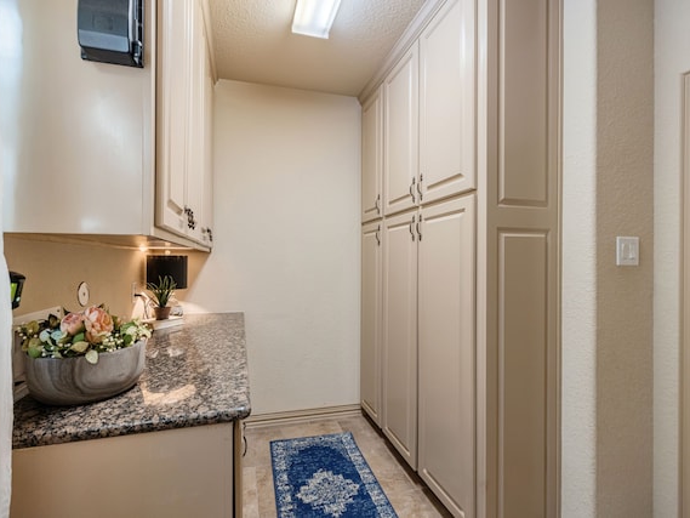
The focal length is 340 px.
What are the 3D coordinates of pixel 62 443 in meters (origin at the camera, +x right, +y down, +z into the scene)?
(-0.57, 0.37, 0.65)

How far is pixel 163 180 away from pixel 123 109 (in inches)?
6.8

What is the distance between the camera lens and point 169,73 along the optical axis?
887 millimetres

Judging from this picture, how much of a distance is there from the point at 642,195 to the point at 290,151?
6.58ft

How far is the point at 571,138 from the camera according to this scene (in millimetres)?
1341

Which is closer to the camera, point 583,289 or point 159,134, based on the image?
point 159,134

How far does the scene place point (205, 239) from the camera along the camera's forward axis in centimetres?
181

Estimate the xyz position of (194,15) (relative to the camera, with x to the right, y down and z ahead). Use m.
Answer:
(-0.60, -0.97, 1.32)

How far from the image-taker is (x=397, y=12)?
5.59 ft

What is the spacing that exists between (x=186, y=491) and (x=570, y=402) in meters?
1.38

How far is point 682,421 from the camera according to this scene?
127cm

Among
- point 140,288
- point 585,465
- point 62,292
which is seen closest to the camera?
point 62,292

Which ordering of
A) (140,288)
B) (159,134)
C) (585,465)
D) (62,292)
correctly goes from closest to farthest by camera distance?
1. (159,134)
2. (62,292)
3. (585,465)
4. (140,288)

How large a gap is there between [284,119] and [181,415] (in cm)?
222

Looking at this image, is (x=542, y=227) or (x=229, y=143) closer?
(x=542, y=227)

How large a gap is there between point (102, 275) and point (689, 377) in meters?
2.30

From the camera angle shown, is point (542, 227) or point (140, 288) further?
point (140, 288)

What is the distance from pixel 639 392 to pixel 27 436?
188 cm

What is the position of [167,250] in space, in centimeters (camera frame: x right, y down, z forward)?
(-109, -5, 202)

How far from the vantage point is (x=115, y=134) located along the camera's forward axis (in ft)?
2.51

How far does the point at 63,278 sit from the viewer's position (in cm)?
108

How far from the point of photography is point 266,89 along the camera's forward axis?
2438 mm

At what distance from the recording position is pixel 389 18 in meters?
1.75
